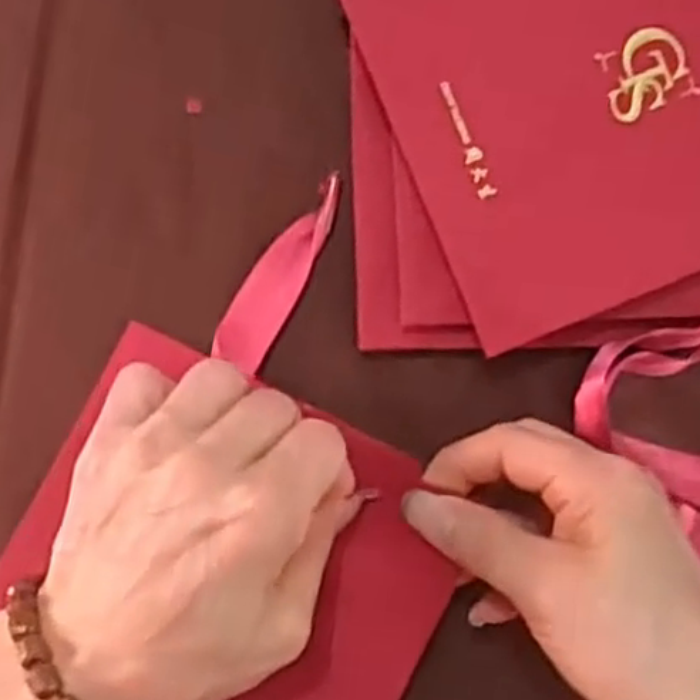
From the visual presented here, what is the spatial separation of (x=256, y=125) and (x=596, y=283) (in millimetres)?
132

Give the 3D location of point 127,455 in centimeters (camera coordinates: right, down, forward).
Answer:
(-6.1, 2.9, 26.6)

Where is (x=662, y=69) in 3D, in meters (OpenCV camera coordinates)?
(0.107, -0.096, 0.333)

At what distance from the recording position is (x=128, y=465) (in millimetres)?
264

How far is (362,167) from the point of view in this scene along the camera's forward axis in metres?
0.340

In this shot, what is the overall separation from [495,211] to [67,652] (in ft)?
0.637

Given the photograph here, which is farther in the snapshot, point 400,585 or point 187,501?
point 400,585

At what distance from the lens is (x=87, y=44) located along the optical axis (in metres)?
0.341

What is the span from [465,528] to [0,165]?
0.651ft

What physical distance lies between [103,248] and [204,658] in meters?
0.154

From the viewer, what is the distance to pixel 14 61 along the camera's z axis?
33.8cm

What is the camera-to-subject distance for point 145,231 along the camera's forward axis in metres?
0.344

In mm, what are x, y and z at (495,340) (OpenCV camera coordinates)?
(50, -3, 331)

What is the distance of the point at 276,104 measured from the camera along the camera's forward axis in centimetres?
34.8

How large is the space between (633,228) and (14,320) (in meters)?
0.214

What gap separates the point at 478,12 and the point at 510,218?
0.230 ft

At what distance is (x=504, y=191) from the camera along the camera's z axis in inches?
13.02

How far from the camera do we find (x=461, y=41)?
33.1 centimetres

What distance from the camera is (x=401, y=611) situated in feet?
1.056

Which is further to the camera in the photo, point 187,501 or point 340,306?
point 340,306

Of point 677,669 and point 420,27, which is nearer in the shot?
point 677,669
